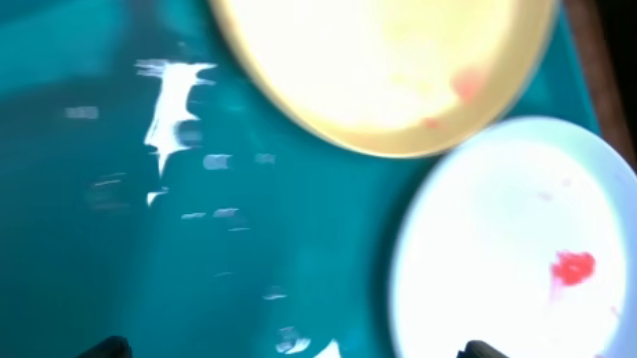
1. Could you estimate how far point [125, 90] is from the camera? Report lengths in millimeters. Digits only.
186
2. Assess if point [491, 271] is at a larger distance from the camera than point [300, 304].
yep
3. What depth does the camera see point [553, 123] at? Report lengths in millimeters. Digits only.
253
